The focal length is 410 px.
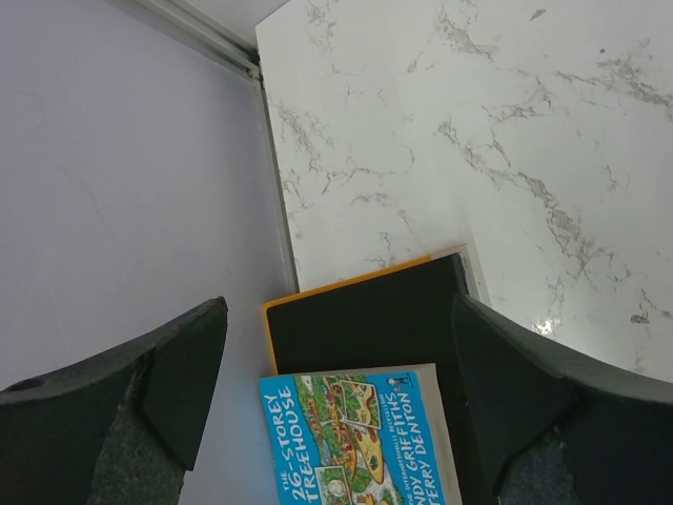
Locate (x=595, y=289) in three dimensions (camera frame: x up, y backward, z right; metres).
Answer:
(-0.026, -0.300, 0.186)

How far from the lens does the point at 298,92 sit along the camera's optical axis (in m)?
0.466

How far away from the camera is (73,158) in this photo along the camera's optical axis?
1.103 feet

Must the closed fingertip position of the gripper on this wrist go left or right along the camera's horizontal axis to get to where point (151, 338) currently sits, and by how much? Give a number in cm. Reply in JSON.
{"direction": "left", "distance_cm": 4.6}

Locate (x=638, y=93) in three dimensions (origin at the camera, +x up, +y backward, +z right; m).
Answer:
(0.115, -0.293, 0.213)

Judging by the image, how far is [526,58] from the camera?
13.21 inches

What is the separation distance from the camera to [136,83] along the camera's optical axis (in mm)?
407

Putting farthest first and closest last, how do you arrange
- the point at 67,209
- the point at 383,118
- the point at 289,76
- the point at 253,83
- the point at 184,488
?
the point at 253,83, the point at 289,76, the point at 383,118, the point at 67,209, the point at 184,488

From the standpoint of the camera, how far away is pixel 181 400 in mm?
107

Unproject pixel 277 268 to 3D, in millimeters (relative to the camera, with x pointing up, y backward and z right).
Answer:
(-18, -512, -81)

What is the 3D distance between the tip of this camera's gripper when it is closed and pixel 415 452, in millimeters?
223

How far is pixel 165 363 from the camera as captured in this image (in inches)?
3.85

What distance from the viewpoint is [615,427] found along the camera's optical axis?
6.0 centimetres

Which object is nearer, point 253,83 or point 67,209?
point 67,209

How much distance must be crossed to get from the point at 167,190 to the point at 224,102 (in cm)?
16.5

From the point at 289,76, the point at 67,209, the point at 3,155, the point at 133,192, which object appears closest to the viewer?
the point at 3,155

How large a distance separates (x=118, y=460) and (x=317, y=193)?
38.1 cm

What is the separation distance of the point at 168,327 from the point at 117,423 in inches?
1.48

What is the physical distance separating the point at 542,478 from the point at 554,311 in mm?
261

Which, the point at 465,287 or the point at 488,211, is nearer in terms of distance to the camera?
the point at 465,287

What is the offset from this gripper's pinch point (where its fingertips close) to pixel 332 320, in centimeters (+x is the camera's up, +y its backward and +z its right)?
(-4.7, -25.8, -0.8)

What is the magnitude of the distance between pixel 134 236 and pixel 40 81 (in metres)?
0.141

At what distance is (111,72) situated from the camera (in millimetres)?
387

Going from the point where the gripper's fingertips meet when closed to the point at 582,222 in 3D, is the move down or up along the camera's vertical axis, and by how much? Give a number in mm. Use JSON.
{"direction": "up", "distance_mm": 42}

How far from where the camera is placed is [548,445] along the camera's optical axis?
3.15 inches

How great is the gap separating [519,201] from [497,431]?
264 mm
